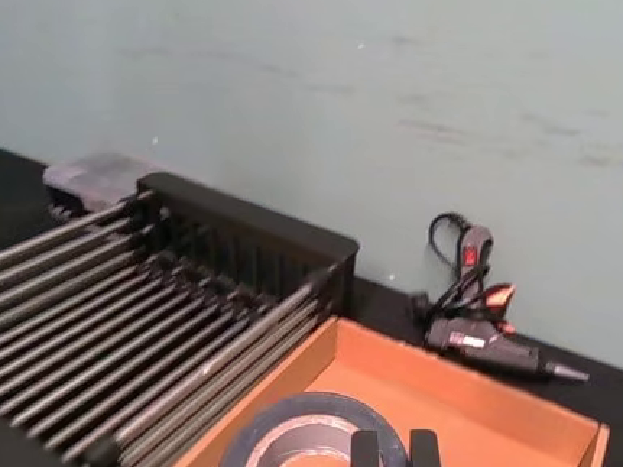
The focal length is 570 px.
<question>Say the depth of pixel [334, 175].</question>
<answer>approximately 21 in</answer>
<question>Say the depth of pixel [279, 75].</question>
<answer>approximately 20 in</answer>
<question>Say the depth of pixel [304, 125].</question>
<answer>approximately 20 in</answer>
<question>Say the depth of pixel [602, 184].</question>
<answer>approximately 15 in</answer>
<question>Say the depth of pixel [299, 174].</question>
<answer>approximately 21 in</answer>
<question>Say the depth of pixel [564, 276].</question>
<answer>approximately 17 in</answer>
